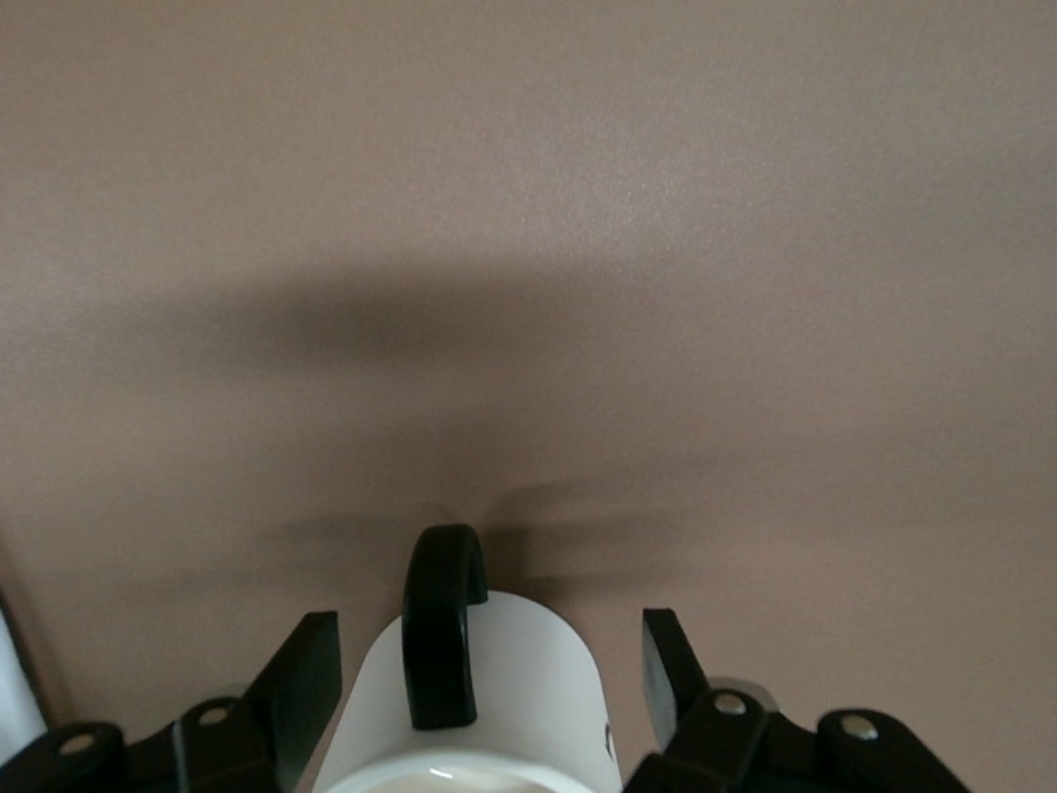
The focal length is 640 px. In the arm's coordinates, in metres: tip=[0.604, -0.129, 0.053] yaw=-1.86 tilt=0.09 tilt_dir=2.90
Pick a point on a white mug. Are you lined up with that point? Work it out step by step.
White mug: at (474, 694)
Spot straight below the gripper: (498, 536)
Offset right in the image ≈ -0.005 m
Offset up in the image ≈ -0.018 m
Image right, in the arm's axes = (cos(yaw), sin(yaw)) = (cos(-1.86), sin(-1.86)) = (-0.285, -0.958)
Image up, in the arm's axes = (-sin(yaw), cos(yaw)) = (0.958, -0.285)
Move = offset right × image right + offset up × image up = -0.005 × (-0.285, -0.958) + (-0.018) × (0.958, -0.285) = (-0.016, 0.010) m
Target = tip + move = (0.604, -0.129) + (-0.016, 0.010) = (0.588, -0.119) m
Distance to move = √((-0.016)² + 0.010²) = 0.019 m
Lined up (within 0.02 m)? 0.019 < 0.02, so yes
